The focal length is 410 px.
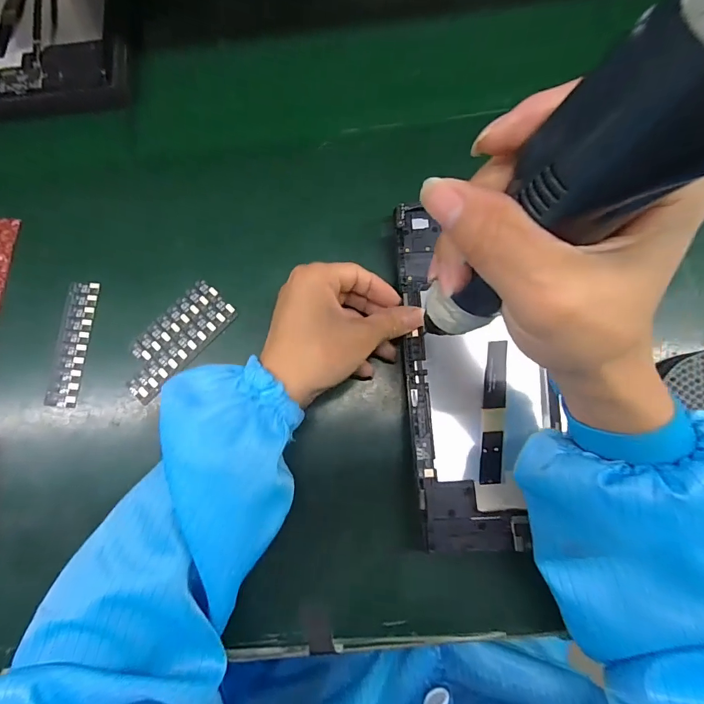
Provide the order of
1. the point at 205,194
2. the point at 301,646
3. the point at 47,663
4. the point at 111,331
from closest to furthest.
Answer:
the point at 47,663, the point at 301,646, the point at 111,331, the point at 205,194

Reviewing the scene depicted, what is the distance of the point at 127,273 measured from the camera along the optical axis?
32.6 cm

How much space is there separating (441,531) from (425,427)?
66mm

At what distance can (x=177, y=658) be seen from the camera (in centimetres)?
23.1

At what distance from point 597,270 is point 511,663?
1.139 ft

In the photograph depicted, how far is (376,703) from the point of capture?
287 mm

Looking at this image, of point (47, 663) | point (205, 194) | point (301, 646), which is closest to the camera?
point (47, 663)

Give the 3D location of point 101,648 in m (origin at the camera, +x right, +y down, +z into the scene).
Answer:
(-0.131, 0.155, 0.212)

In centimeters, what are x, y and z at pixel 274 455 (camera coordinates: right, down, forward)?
(-4.2, 5.5, 21.7)

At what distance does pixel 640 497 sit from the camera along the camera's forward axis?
169 millimetres

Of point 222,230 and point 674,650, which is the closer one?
point 674,650

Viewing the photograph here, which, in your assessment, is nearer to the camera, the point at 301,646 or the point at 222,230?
the point at 301,646

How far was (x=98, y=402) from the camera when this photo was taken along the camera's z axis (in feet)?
0.993

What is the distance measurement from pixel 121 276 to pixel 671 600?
1.324ft

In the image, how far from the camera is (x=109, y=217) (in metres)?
0.332

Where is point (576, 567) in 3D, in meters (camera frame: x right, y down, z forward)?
(0.121, 0.117, 0.232)

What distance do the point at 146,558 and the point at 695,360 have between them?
375 mm

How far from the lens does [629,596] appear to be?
0.218m

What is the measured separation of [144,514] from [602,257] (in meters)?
0.244

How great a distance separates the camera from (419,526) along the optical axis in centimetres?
27.1

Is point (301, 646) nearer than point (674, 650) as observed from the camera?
No

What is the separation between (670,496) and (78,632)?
27.8 centimetres

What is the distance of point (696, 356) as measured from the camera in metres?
0.302
